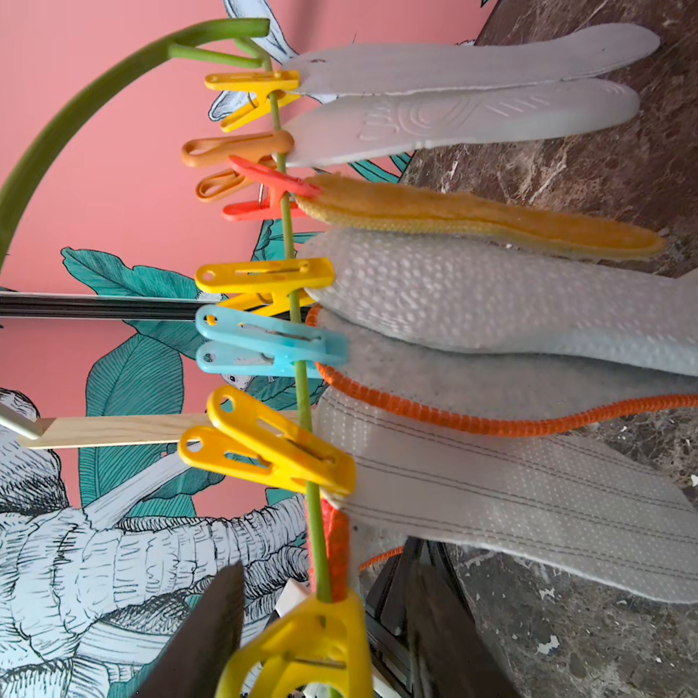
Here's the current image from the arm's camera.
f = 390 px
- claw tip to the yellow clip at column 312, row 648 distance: 13 millimetres
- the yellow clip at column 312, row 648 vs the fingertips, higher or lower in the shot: lower
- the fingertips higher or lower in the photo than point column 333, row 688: higher
